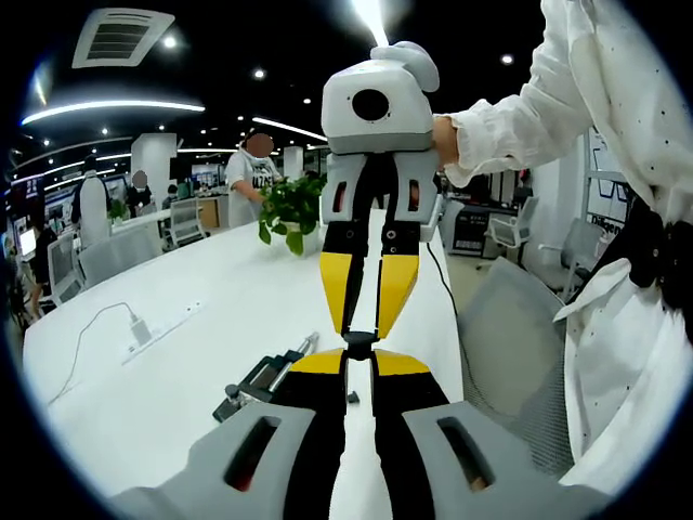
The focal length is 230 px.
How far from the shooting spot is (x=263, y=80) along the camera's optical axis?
3078 millimetres

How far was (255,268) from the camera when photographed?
0.72 m

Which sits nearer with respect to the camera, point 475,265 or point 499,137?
point 499,137

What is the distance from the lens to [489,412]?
8.37 inches

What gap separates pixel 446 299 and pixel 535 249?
2.17 metres

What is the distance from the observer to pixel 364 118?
124 mm

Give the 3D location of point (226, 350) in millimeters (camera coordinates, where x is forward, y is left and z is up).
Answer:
(345, 238, -181)

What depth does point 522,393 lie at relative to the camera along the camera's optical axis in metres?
0.19

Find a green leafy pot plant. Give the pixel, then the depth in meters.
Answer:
(290, 210), 0.758 meters

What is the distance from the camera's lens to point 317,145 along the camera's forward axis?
581.1cm

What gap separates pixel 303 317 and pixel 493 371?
15.03 inches

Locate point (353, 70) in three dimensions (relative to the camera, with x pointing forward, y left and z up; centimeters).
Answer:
(10.8, 0.1, 11.1)

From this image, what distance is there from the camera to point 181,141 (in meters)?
4.12

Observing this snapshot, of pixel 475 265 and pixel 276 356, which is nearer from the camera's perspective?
pixel 276 356

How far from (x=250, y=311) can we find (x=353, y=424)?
352 millimetres

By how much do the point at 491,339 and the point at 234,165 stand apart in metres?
1.79

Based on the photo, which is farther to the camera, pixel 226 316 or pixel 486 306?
pixel 226 316

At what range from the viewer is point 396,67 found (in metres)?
0.10
